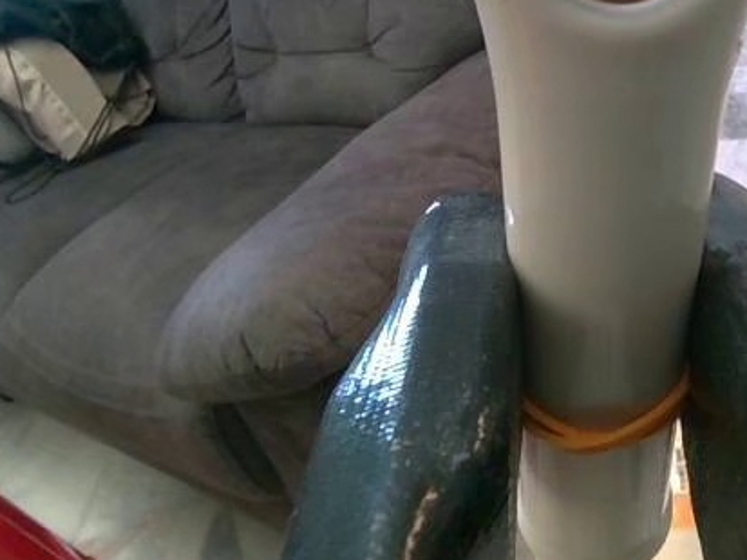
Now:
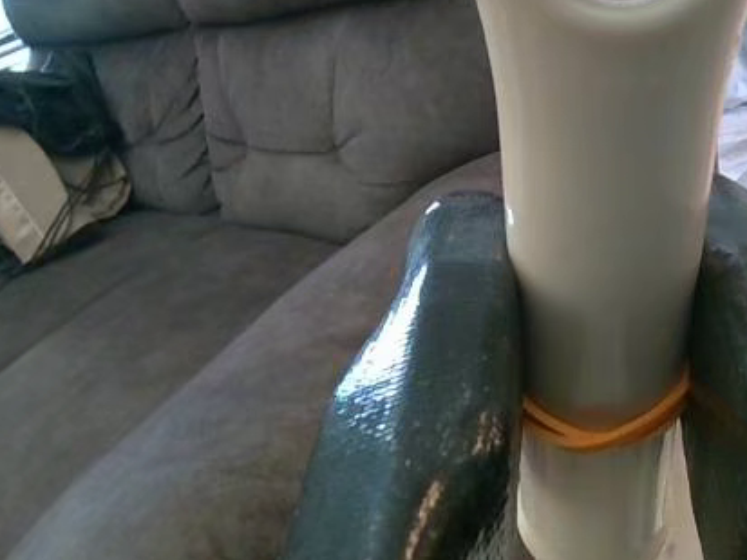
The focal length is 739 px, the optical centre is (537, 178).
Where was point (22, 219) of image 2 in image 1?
[66, 119]
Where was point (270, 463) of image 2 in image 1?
[381, 227]
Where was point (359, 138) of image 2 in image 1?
[392, 32]
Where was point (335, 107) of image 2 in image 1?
[371, 7]
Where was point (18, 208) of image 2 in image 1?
[63, 109]
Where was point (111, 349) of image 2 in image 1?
[182, 208]
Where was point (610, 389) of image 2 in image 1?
on the gripper
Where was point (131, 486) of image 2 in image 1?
[271, 250]
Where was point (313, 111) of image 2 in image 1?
[349, 12]
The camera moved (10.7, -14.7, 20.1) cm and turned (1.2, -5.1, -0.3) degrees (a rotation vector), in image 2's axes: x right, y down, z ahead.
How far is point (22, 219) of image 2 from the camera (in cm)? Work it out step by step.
Same point in image 1: (66, 119)
Lens distortion: small
With the camera's turn undone = (66, 119) rotated by (-1.2, 5.1, 0.3) degrees = (155, 135)
Parallax in x = 155 - 22 = 133 px
Pixels from centre = 155 - 537 = -382 px
Depth = (focal length × move right - pixels from centre × move ahead) / parallax = (739 × 10.7 - (-382) × 20.1) / 133 = (7907.3 - (-7678.2)) / 133 = 15585.5 / 133 = 117.2 cm
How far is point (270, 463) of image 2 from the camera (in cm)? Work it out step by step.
Same point in image 1: (381, 227)
Lens distortion: small
With the camera's turn undone = (381, 227) rotated by (-1.2, 5.1, 0.3) degrees = (448, 241)
Parallax in y = 241 - 463 = -222 px
Pixels from centre = 241 - 178 = 63 px
Depth = (focal length × move down - pixels from centre × move ahead) / parallax = (739 × (-14.7) - 63 × 20.1) / (-222) = (-10863.3 - 1266.3) / (-222) = -12129.6 / (-222) = 54.6 cm
